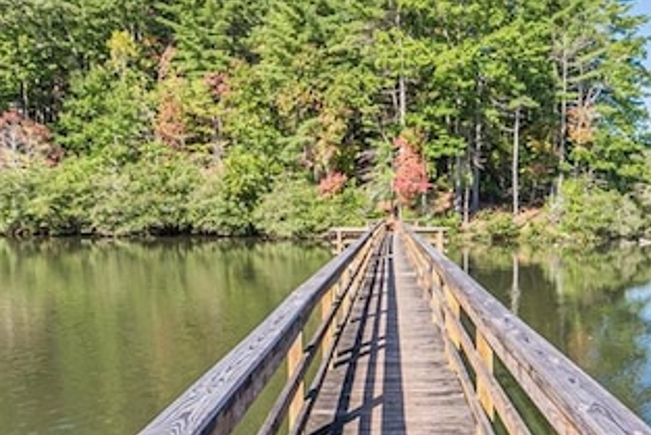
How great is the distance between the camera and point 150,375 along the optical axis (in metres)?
9.92

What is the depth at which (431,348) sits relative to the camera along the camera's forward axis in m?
6.07

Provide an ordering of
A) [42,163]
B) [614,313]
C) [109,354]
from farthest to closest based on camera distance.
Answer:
1. [42,163]
2. [614,313]
3. [109,354]

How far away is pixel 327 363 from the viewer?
5.00 metres

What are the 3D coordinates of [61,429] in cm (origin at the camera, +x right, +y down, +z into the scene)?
(-320, 257, 823)

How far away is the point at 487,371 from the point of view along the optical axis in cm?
327

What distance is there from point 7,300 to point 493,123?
2133 centimetres

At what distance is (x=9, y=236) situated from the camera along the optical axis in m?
32.0

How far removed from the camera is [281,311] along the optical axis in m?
3.13

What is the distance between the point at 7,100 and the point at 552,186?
3127cm

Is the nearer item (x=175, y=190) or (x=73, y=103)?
(x=175, y=190)

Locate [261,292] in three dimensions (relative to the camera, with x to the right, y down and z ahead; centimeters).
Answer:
(-153, 182, 1568)

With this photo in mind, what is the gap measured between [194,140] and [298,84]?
784 cm

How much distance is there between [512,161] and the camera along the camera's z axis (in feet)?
95.8

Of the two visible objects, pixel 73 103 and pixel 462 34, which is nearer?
pixel 462 34

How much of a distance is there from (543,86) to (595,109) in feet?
8.89

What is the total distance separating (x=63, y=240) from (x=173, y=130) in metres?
7.19

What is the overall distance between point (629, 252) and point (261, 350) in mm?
25572

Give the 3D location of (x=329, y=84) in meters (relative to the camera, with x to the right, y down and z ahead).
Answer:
(0.27, -6.24, 27.58)

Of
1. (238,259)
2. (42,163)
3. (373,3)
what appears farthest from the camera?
(42,163)

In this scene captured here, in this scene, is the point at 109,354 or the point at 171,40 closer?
the point at 109,354

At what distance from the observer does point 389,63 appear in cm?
2553

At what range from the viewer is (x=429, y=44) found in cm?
2573
